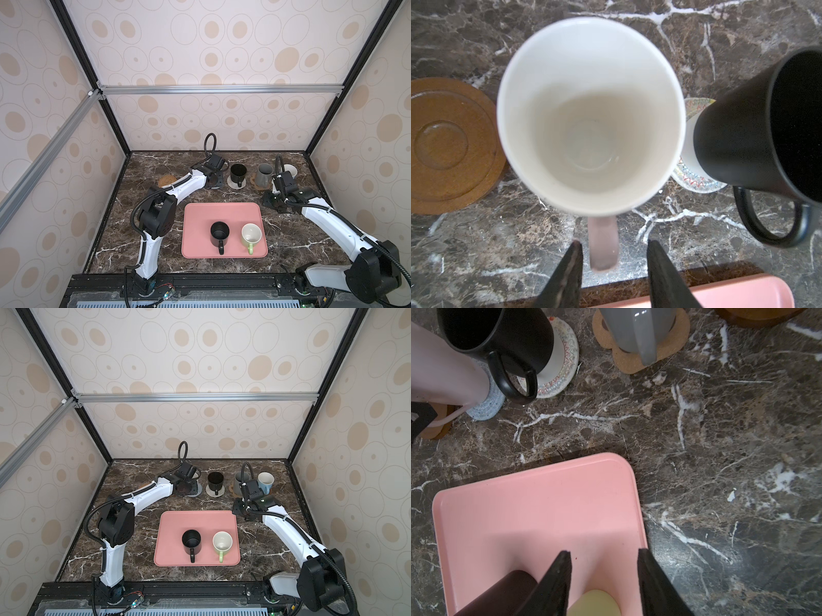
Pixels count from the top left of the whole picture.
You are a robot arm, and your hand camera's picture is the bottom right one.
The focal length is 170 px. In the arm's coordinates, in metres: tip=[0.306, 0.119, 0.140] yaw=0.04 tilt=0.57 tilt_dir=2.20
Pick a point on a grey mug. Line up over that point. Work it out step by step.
Grey mug: pixel (635, 331)
Going straight down, the gripper lands at: (635, 505)
Error right in the picture ≈ 0.014 m
Error up in the picture ≈ 0.134 m
Picture right, in the arm's axes = (cos(yaw), sin(yaw)) = (cos(0.04), sin(0.04)) = (0.999, 0.040)
Picture up, in the arm's axes = (-sin(yaw), cos(yaw)) = (-0.040, 0.999)
Move = error right · picture right + error up · picture up = 0.014 · (0.999, 0.040) + 0.134 · (-0.040, 0.999) = (0.009, 0.134) m
Target = tip + move = (0.306, 0.119) + (0.009, 0.134) = (0.315, 0.253) m
Distance to move = √(0.009² + 0.134²) = 0.134 m
Lined up before the move (within 0.02 m)? 0.134 ≥ 0.02, so no
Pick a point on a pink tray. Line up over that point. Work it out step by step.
Pink tray: pixel (532, 508)
Going straight down, the gripper lands at: (635, 505)
Error right in the picture ≈ -0.159 m
Error up in the picture ≈ -0.018 m
Picture right, in the arm's axes = (cos(yaw), sin(yaw)) = (cos(0.04), sin(0.04)) = (0.999, 0.040)
Picture up, in the arm's axes = (-sin(yaw), cos(yaw)) = (-0.040, 0.999)
Move = error right · picture right + error up · picture up = -0.159 · (0.999, 0.040) + (-0.018) · (-0.040, 0.999) = (-0.158, -0.024) m
Target = tip + move = (0.306, 0.119) + (-0.158, -0.024) = (0.148, 0.095) m
Distance to move = √((-0.158)² + (-0.024)²) = 0.160 m
Lined up before the move (within 0.02 m)? 0.160 ≥ 0.02, so no
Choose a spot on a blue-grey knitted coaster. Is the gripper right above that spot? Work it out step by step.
Blue-grey knitted coaster: pixel (487, 407)
Going straight down, the gripper lands at: (635, 505)
Error right in the picture ≈ -0.244 m
Error up in the picture ≈ 0.134 m
Picture right, in the arm's axes = (cos(yaw), sin(yaw)) = (cos(0.04), sin(0.04)) = (0.999, 0.040)
Picture up, in the arm's axes = (-sin(yaw), cos(yaw)) = (-0.040, 0.999)
Move = error right · picture right + error up · picture up = -0.244 · (0.999, 0.040) + 0.134 · (-0.040, 0.999) = (-0.249, 0.124) m
Target = tip + move = (0.306, 0.119) + (-0.249, 0.124) = (0.057, 0.243) m
Distance to move = √((-0.249)² + 0.124²) = 0.278 m
Lined up (within 0.02 m)? 0.278 ≥ 0.02, so no
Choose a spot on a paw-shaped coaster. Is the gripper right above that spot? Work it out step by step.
Paw-shaped coaster: pixel (628, 361)
Going straight down, the gripper lands at: (635, 505)
Error right in the picture ≈ -0.008 m
Error up in the picture ≈ 0.163 m
Picture right, in the arm's axes = (cos(yaw), sin(yaw)) = (cos(0.04), sin(0.04)) = (0.999, 0.040)
Picture up, in the arm's axes = (-sin(yaw), cos(yaw)) = (-0.040, 0.999)
Move = error right · picture right + error up · picture up = -0.008 · (0.999, 0.040) + 0.163 · (-0.040, 0.999) = (-0.015, 0.163) m
Target = tip + move = (0.306, 0.119) + (-0.015, 0.163) = (0.291, 0.282) m
Distance to move = √((-0.015)² + 0.163²) = 0.164 m
Lined up (within 0.02 m)? 0.164 ≥ 0.02, so no
